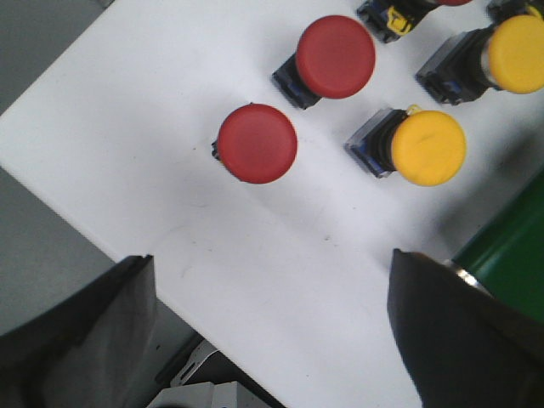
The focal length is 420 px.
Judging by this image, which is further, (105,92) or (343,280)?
(343,280)

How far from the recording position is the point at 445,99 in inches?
10.78

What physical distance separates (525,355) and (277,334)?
0.780 feet

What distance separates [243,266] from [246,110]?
0.124m

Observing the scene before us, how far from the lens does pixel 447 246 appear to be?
29.6cm

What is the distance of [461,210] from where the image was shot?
294mm

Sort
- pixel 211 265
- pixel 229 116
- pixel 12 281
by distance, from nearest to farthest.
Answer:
pixel 229 116, pixel 211 265, pixel 12 281

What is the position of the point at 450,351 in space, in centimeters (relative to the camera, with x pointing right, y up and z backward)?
(3.7, -3.5, -8.8)

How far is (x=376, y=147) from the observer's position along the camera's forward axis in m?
0.242

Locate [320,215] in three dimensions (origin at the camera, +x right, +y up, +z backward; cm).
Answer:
(3.2, -2.0, -28.0)

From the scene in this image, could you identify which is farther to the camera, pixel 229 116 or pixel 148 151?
pixel 148 151

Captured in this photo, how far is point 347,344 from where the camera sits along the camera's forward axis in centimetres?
29.6

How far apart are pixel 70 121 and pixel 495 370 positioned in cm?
24.9

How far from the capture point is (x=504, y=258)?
22.5 cm

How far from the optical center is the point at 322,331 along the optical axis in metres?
0.292

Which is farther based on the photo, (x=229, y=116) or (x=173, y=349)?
(x=173, y=349)

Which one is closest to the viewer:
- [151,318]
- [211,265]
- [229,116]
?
[151,318]

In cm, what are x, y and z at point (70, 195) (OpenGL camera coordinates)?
(-12.4, -0.7, -25.7)

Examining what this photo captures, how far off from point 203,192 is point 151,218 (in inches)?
1.44

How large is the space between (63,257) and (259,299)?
0.846m

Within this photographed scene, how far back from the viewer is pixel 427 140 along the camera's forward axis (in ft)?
0.675

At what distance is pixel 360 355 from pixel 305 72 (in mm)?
208

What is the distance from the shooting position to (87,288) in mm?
91
